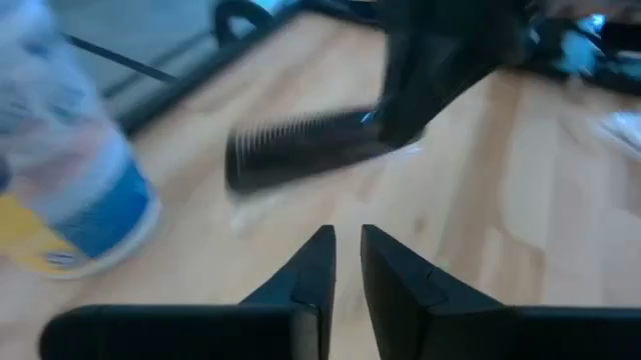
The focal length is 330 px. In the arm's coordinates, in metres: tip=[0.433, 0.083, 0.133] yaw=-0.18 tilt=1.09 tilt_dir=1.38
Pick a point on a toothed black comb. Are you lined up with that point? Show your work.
Toothed black comb: pixel (300, 149)
Going straight down, the gripper lands at: (334, 357)
Gap right in the image ~ -0.021 m
Gap up in the image ~ 0.058 m
Image right, in the arm's axes = (cos(yaw), sin(yaw)) = (cos(-0.18), sin(-0.18)) = (0.984, -0.179)
Image up, in the arm's axes = (-sin(yaw), cos(yaw)) = (0.179, 0.984)
Move = gap right * image right + gap up * image up = -0.021 * (0.984, -0.179) + 0.058 * (0.179, 0.984) = (-0.010, 0.061) m
Target = tip + move = (0.433, 0.083) + (-0.010, 0.061) = (0.423, 0.144) m
Length of the move = sqrt((-0.010)**2 + 0.061**2) = 0.062 m
Lined up (within 0.02 m)? 0.062 >= 0.02, so no
